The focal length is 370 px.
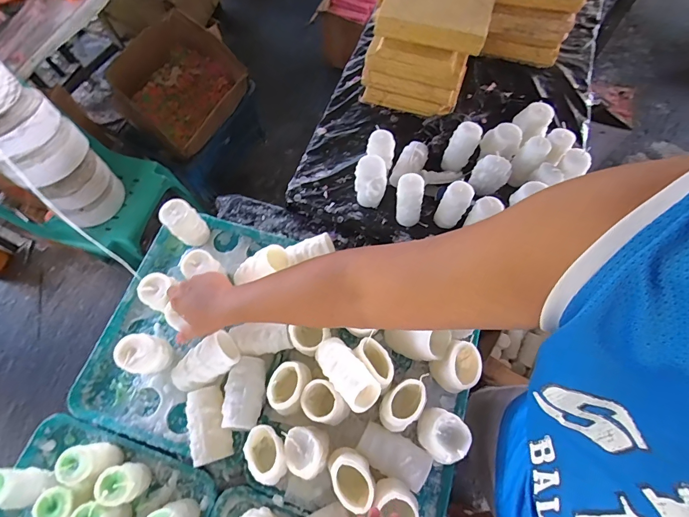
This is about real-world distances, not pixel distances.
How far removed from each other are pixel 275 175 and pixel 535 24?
3.635 feet

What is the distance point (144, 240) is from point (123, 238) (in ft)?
0.213

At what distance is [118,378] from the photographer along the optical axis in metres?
0.704

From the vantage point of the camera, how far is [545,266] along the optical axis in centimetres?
25.0

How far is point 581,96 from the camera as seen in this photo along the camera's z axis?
0.929 meters

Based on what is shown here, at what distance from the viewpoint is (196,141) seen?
138.9cm

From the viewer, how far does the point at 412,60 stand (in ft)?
2.452

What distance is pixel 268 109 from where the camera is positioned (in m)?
1.923

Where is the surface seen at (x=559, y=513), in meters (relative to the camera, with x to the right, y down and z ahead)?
(0.214, 0.254, 0.373)

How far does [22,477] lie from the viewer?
579 mm

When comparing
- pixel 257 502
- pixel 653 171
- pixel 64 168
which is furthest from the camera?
pixel 64 168

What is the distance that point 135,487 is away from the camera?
1.836 ft

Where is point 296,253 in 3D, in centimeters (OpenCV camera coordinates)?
(-9.4, -0.9, 72.9)

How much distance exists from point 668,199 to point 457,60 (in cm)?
65.0

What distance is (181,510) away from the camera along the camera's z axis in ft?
1.836

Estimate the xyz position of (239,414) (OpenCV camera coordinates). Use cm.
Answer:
(-17.5, 26.1, 62.4)

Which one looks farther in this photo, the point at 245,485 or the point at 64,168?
the point at 64,168

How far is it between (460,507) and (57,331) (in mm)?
1581

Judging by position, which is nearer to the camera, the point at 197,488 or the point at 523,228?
the point at 523,228

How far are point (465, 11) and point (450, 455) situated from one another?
2.530ft

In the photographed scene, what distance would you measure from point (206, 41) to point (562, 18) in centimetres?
117.9

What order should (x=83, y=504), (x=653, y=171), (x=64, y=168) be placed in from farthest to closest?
1. (x=64, y=168)
2. (x=83, y=504)
3. (x=653, y=171)

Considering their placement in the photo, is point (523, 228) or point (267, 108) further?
point (267, 108)
